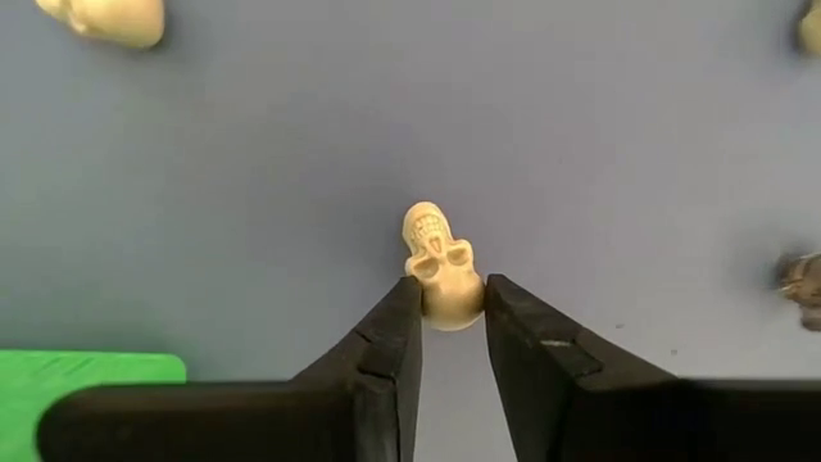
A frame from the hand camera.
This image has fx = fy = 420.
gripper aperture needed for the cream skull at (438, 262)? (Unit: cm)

Close to 1.8 centimeters.

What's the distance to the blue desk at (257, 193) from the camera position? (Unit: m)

The depth is 0.109 meters.

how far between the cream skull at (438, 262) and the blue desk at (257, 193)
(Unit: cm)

Approximately 5.0 centimeters.

